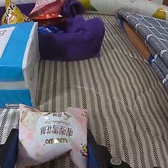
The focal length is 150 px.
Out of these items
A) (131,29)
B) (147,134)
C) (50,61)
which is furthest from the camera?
(131,29)

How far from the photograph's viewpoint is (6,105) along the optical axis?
0.436ft

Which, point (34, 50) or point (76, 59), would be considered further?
point (76, 59)

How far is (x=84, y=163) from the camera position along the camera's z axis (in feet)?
0.30

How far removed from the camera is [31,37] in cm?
13.1

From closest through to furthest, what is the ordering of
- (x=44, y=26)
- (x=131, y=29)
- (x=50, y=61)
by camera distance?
(x=50, y=61)
(x=44, y=26)
(x=131, y=29)

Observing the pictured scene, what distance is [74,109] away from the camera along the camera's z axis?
11.4cm

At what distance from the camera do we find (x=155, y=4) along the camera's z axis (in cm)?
37.5

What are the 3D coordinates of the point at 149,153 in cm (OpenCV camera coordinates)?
(6.5, 6.2, 12.1)

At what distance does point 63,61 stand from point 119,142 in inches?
5.09

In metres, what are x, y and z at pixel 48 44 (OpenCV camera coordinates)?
(-0.044, -0.052, 0.187)

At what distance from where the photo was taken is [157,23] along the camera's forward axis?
303 mm

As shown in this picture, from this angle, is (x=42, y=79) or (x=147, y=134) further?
(x=42, y=79)

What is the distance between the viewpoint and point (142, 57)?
0.787ft

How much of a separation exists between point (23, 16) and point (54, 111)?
0.18m

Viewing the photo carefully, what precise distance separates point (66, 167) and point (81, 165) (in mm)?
22

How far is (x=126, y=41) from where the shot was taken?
277mm

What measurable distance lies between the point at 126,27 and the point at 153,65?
11.8cm

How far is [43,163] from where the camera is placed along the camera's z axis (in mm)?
103

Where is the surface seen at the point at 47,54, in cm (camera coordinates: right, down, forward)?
(-4.8, -4.1, 19.7)

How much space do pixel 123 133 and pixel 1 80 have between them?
12.0cm

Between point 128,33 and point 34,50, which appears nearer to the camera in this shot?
point 34,50

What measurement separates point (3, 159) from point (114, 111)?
118 mm
